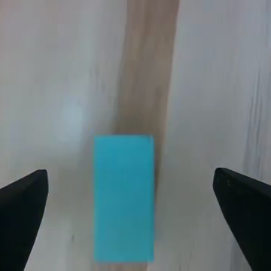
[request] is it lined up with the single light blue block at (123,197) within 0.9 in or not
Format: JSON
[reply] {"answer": true}
